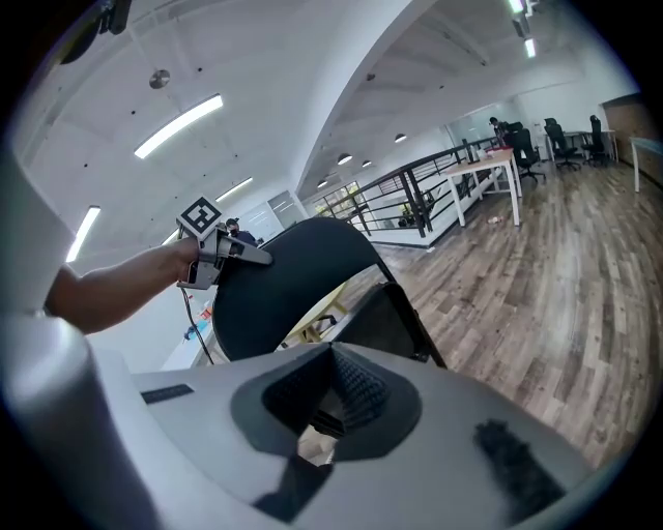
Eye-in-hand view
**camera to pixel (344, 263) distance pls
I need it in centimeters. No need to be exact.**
roughly 35 cm

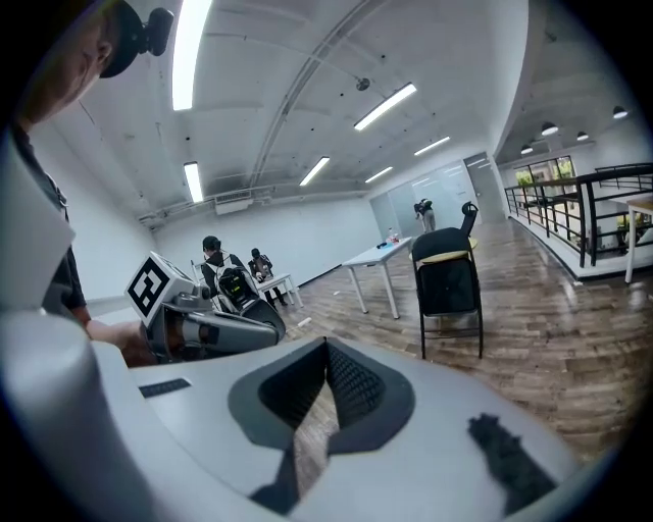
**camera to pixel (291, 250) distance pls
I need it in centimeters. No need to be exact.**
roughly 471 cm

